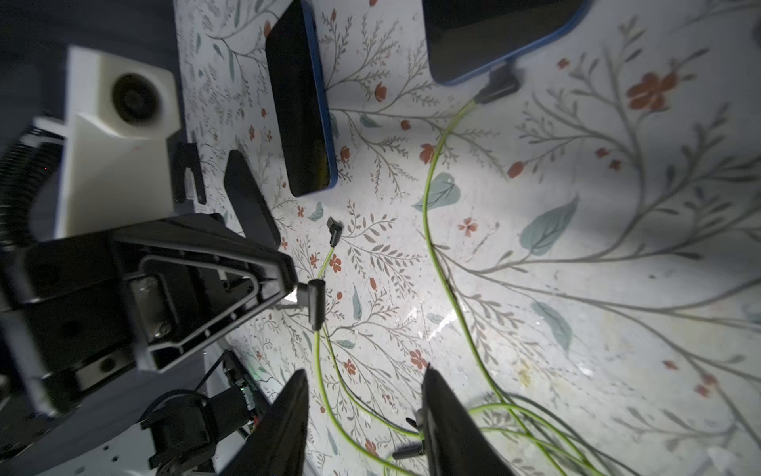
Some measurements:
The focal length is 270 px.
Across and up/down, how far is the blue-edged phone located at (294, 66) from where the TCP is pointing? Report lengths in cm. 6.7 cm left, 10.5 cm up
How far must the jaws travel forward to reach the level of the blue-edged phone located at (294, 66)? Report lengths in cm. 20.5 cm
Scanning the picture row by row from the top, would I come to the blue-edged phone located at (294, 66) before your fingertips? yes
